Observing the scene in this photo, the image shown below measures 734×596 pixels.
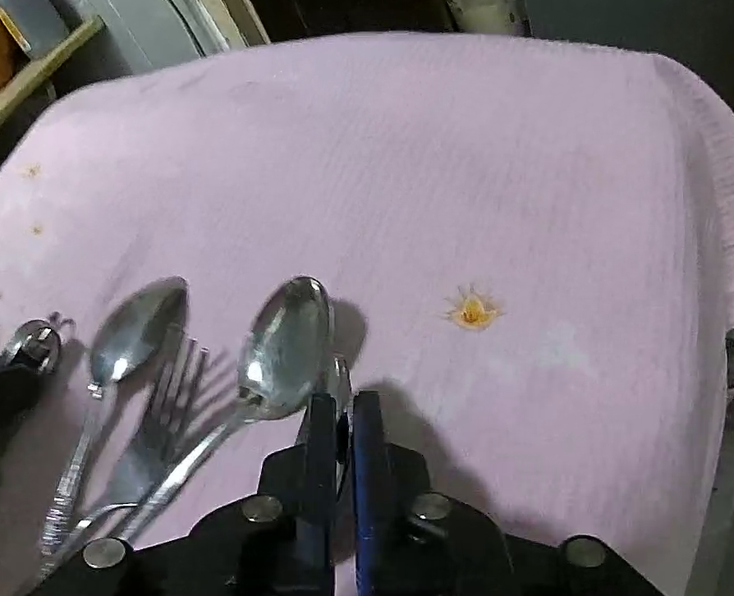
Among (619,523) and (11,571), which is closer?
(619,523)

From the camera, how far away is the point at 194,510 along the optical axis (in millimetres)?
130

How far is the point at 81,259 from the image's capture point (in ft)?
0.714

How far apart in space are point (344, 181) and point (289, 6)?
0.671 m

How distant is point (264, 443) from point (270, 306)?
0.040 m

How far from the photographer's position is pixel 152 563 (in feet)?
0.222

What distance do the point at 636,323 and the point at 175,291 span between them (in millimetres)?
157

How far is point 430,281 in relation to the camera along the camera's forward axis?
0.489 ft

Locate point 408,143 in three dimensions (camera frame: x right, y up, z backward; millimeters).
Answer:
(16, 58, -185)

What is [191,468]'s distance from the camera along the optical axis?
0.138 meters

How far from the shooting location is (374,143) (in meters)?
0.191

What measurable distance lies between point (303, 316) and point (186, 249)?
79 millimetres

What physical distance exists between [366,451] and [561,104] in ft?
0.481

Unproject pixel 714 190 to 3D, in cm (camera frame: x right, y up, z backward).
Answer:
(12.9, 3.8, -15.1)

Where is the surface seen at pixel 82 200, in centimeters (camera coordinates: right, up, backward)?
(-15.9, 5.4, -24.8)

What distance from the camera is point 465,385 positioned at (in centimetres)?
12.8

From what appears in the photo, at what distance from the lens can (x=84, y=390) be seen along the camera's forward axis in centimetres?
17.0

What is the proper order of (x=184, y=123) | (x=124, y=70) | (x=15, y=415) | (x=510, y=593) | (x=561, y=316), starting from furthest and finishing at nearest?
1. (x=124, y=70)
2. (x=184, y=123)
3. (x=15, y=415)
4. (x=561, y=316)
5. (x=510, y=593)

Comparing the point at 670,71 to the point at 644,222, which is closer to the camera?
the point at 644,222

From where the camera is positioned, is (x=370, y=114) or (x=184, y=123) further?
(x=184, y=123)

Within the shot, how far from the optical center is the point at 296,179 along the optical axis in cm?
19.4

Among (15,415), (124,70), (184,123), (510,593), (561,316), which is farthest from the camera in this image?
(124,70)

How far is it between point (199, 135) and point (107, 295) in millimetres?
96
